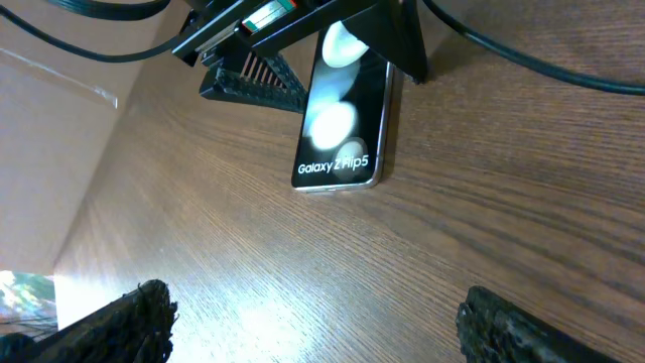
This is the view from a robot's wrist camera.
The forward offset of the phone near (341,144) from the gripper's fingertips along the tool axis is 13.2 centimetres.
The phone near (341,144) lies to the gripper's right.
